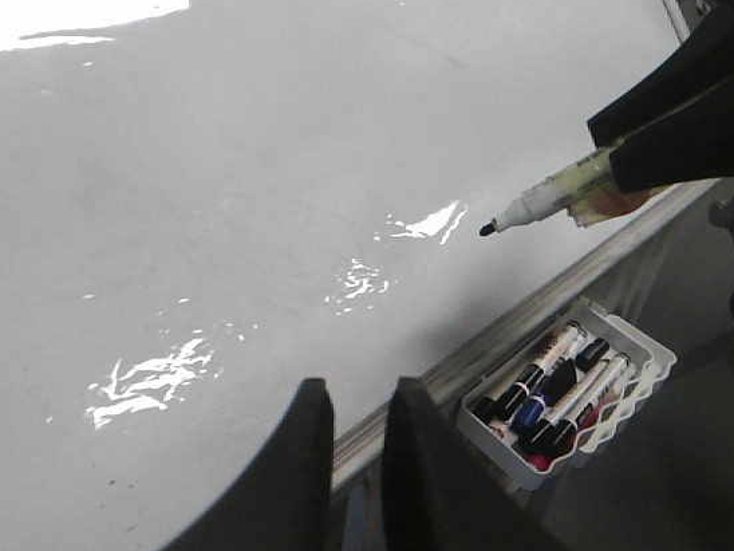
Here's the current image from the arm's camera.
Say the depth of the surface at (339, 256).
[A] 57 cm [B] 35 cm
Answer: [B] 35 cm
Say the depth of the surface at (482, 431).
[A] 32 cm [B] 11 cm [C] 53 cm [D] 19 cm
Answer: [C] 53 cm
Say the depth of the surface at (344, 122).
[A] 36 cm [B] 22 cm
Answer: [A] 36 cm
